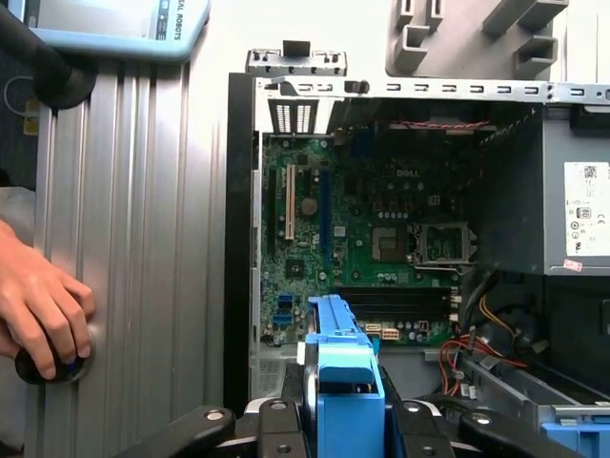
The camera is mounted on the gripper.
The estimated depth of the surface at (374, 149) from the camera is 44.6 centimeters.
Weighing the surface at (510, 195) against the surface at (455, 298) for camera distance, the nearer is the surface at (510, 195).
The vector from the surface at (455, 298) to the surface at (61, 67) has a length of 52.6 centimeters.
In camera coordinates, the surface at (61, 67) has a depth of 43.2 centimeters.
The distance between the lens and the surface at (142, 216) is 45.6 centimeters.
